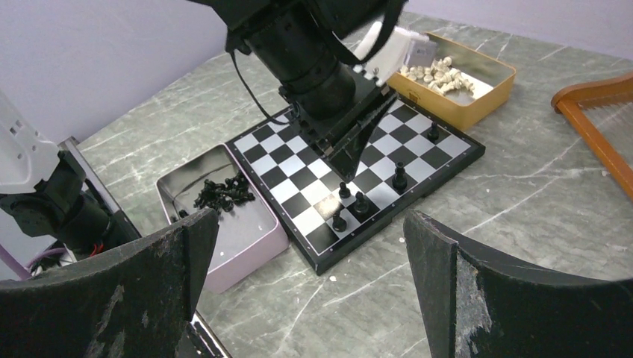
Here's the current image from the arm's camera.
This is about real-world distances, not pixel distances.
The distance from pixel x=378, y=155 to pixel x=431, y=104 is 12.1 centimetres.
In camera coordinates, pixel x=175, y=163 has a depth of 55.4 centimetres.
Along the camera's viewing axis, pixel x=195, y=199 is 48.8 centimetres out.
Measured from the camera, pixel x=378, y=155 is 45.8 centimetres away.
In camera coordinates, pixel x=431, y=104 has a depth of 48.8 centimetres.
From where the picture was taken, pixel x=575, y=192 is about 38.6 centimetres away.
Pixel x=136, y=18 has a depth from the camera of 63.6 centimetres.
